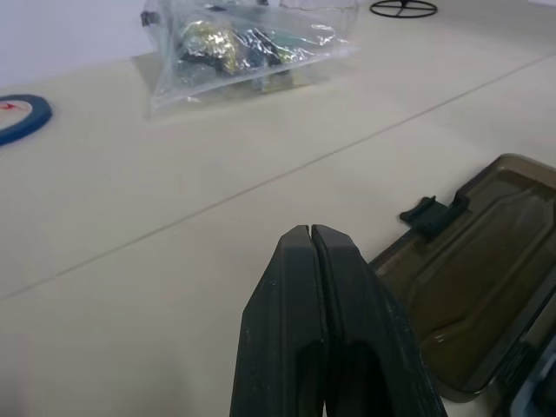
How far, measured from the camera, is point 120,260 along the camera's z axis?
0.231 meters

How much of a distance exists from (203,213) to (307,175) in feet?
0.297

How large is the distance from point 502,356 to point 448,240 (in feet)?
0.262

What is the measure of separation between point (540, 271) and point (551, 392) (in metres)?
0.085

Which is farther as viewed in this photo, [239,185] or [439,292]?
[239,185]

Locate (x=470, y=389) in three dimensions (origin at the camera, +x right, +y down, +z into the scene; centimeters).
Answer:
(8.8, 8.2, 15.3)

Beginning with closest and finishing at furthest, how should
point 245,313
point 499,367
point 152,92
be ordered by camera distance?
1. point 245,313
2. point 499,367
3. point 152,92

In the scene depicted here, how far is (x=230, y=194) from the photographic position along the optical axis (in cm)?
27.4

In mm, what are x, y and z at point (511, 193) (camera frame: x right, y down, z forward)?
(173, -12, 250)

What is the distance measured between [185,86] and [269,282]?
1.156ft

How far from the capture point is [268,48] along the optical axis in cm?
39.6

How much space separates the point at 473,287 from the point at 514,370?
53mm

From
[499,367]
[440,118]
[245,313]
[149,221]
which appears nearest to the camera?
[245,313]

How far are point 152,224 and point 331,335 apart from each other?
221 mm

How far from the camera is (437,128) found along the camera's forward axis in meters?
0.328

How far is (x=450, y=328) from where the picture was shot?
0.178 m

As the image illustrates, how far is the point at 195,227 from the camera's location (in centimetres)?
25.0

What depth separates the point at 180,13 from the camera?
422 millimetres

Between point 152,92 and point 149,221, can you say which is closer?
point 149,221

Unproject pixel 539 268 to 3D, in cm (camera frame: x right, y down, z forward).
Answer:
(15.8, 3.6, 20.2)

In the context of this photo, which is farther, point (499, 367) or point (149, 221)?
point (149, 221)

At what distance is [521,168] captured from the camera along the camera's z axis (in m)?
0.265

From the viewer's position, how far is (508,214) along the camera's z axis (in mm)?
235
